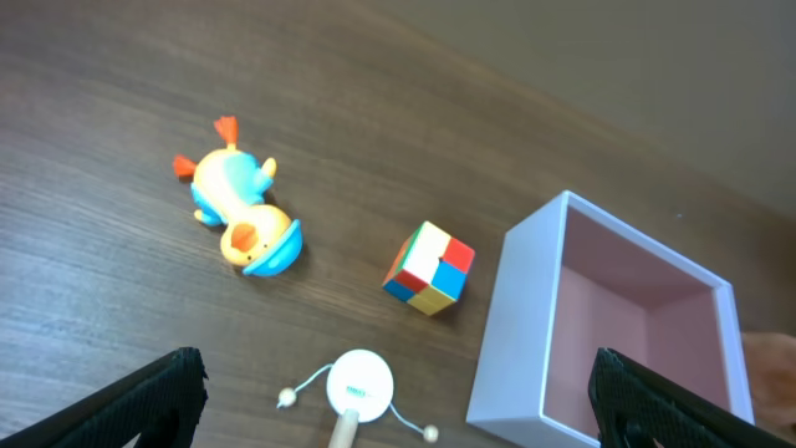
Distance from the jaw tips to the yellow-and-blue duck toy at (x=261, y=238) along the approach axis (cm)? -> 17.6
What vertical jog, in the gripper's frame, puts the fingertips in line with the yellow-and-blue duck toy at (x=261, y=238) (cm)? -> down: 5.9
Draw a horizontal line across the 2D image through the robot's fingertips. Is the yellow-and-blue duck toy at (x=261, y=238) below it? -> no
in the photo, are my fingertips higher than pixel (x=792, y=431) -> yes
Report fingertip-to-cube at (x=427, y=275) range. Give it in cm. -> 21.7
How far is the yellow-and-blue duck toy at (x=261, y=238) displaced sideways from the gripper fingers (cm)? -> left: 9.5
